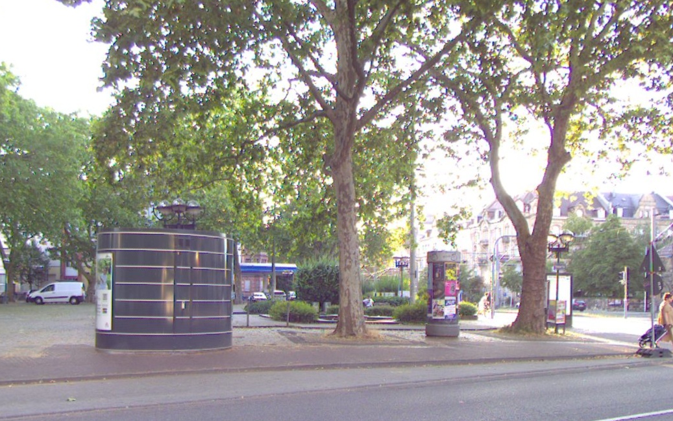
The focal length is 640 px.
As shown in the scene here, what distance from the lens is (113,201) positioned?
5696 cm

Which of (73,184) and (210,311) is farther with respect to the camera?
(73,184)

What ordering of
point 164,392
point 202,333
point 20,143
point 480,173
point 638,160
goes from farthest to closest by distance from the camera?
point 20,143, point 480,173, point 638,160, point 202,333, point 164,392

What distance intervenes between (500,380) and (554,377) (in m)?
1.27

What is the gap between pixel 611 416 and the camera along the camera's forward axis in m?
8.08

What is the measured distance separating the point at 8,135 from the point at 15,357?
31894 mm

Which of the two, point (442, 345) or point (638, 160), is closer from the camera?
point (442, 345)

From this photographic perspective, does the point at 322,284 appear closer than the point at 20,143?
Yes

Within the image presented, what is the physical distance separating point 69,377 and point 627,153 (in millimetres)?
25102

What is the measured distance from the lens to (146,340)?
13798mm

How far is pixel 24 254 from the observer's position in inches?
2975

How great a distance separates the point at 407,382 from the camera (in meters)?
11.2

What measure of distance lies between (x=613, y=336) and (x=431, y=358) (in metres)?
9.94

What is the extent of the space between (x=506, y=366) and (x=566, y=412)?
576 centimetres

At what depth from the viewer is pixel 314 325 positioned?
22910mm

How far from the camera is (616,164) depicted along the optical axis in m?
29.6

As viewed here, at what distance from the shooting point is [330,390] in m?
10.1

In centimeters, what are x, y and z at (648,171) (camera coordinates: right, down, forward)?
(1222, -139, 2741)

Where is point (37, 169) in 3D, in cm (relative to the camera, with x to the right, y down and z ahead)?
(-2256, -308, 4667)

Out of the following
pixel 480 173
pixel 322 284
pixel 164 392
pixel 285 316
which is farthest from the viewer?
pixel 322 284

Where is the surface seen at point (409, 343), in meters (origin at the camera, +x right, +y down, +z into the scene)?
(1.93, 3.42, 17.17)

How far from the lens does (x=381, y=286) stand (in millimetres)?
46720

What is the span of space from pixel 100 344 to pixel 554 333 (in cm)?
1580
